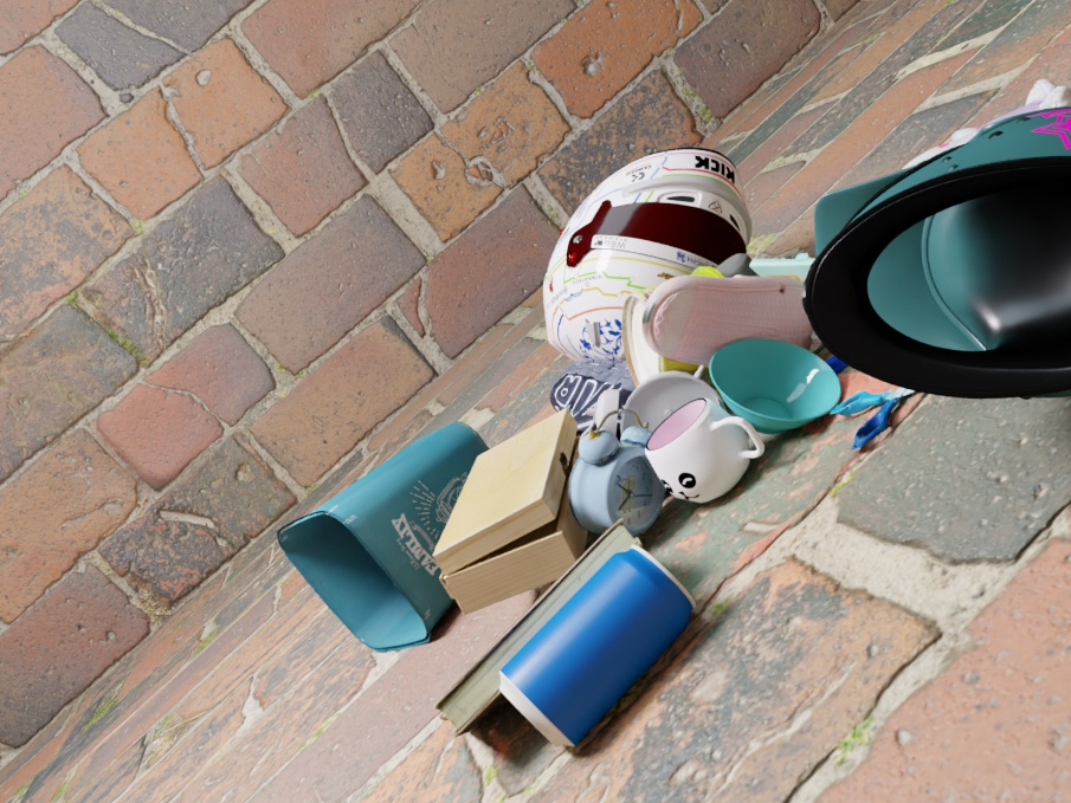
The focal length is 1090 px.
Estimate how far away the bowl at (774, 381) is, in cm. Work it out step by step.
Endpoints: (712, 384), (840, 384)
Actual size ≈ 11.8 cm
Size in the image = 840 − 712 = 128 px
Distance = focal length × actual size / size in the image = 1090 × 11.8 / 128 = 100.5 cm
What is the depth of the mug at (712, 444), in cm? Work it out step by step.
Endpoints: (673, 496), (747, 421)
Actual size ≈ 9.5 cm
Size in the image = √((747 − 673)² + (496 − 421)²) = 105 px
Distance = focal length × actual size / size in the image = 1090 × 9.5 / 105 = 98.6 cm
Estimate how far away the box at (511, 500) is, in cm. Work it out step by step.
Endpoints: (565, 412), (463, 612)
Actual size ≈ 22.9 cm
Size in the image = √((565 − 463)² + (612 − 412)²) = 225 px
Distance = focal length × actual size / size in the image = 1090 × 22.9 / 225 = 110.9 cm
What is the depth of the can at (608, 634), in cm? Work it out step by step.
Endpoints: (671, 572), (527, 720)
Actual size ≈ 15.5 cm
Size in the image = √((671 − 527)² + (720 − 572)²) = 206 px
Distance = focal length × actual size / size in the image = 1090 × 15.5 / 206 = 82.0 cm
